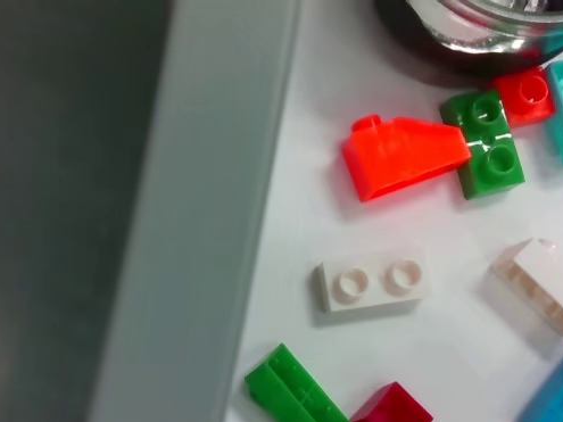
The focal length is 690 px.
Operator: To place the white block @ 382,278 at the green block @ 281,386, which direction across the image would it travel, left or right?
Robot: left
Operator: Given that the red sloped block @ 395,154 won't move, must the green block @ 281,386 go left or right to reach it?
Robot: right
Operator: Is the red sloped block @ 395,154 narrow enough for the fingers, given they open to 0.3 inches? Write 1 for yes and 0 for no.
Robot: 0
Operator: To head to the red sloped block @ 395,154, should the green block @ 281,386 move down or up in the image?
Robot: up
Operator: On screen, is the green block @ 281,386 positioned down or up compared with the white block @ 382,278?
Robot: down
